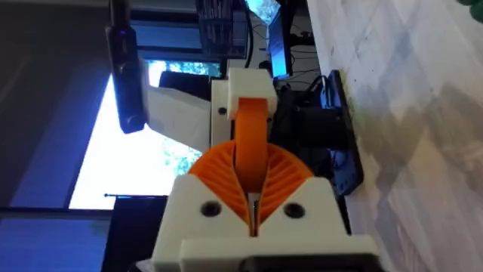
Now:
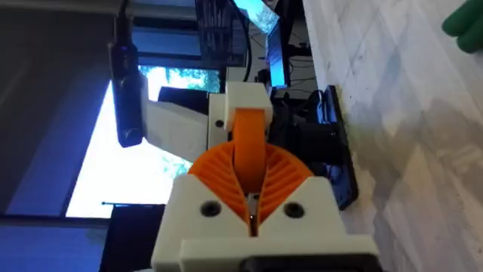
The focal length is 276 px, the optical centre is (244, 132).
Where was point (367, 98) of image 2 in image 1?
[373, 80]
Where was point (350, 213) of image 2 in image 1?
[355, 196]
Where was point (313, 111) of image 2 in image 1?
[317, 96]
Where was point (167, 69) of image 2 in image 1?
[167, 64]
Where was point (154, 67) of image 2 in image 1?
[154, 61]
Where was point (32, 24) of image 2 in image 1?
[31, 17]
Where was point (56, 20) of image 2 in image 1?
[55, 13]
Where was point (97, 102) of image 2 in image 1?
[98, 97]
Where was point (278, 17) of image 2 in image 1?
[279, 5]
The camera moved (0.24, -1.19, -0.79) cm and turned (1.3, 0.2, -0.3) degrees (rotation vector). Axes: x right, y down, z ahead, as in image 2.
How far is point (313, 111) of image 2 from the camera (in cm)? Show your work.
Match in image 1: (317, 96)
Lens distortion: small
With the camera's turn undone = (317, 96) rotated by (-1.3, -0.2, 0.3) degrees = (316, 103)
Disparity in y = 103 - 111 = -8 px, too small to triangulate
Depth by eye: about 56.9 cm
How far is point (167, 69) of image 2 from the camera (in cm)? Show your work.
Match in image 1: (167, 64)
Lens distortion: small
With the camera's turn undone = (167, 64) rotated by (-1.3, -0.2, 0.3) degrees = (167, 70)
Disparity in y = 70 - 69 = 1 px, too small to triangulate
Depth by eye: about 440.0 cm
